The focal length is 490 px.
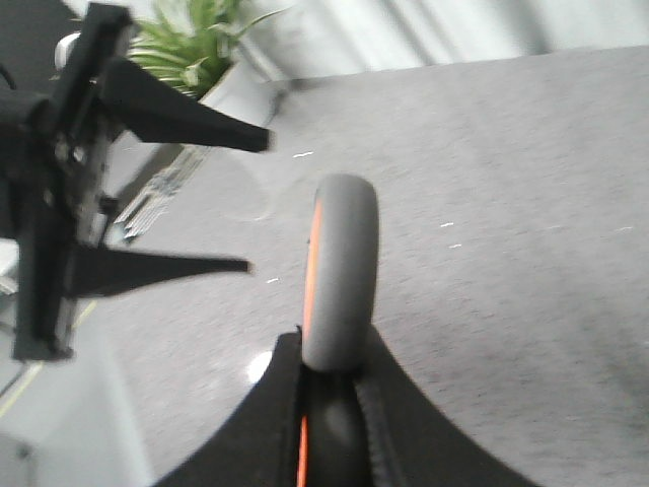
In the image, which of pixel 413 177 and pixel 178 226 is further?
pixel 178 226

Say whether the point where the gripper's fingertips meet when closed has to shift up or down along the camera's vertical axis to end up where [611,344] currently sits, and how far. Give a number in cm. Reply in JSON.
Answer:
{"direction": "down", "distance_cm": 4.1}

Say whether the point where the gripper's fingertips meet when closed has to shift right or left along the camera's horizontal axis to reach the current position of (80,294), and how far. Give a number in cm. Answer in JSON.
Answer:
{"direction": "left", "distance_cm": 11.2}

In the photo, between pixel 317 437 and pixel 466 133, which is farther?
pixel 466 133

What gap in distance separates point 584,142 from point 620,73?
89 millimetres

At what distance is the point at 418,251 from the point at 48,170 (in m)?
0.365

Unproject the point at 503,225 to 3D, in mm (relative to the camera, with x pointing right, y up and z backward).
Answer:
(159, 7, -454)

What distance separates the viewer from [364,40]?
815 millimetres

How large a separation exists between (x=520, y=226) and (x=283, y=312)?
0.288m

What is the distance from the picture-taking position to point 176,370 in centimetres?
66.4

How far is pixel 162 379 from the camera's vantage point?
0.671 meters

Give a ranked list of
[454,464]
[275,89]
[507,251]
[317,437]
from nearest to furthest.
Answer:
1. [454,464]
2. [317,437]
3. [507,251]
4. [275,89]

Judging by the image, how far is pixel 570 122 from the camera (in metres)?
0.483

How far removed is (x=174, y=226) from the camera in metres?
1.030

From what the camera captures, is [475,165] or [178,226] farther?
[178,226]

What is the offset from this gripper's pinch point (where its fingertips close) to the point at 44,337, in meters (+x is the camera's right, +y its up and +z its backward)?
(-0.121, -0.012, -0.094)

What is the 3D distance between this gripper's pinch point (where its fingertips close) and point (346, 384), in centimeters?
2.4

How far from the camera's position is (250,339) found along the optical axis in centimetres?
60.0

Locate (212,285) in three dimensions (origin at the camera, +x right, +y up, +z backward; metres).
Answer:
(-0.176, -0.080, -0.754)

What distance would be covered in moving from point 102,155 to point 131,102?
0.114ft

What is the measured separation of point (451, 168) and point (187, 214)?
2.104 feet

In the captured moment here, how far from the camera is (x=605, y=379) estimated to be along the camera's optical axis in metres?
0.318

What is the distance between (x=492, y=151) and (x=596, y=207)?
15.0 cm

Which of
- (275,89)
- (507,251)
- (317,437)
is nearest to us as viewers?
(317,437)

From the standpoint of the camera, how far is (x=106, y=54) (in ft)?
0.767

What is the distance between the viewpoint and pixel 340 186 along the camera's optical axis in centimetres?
9.1

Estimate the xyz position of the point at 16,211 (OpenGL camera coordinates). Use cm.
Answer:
(-13.2, 0.9, -21.1)
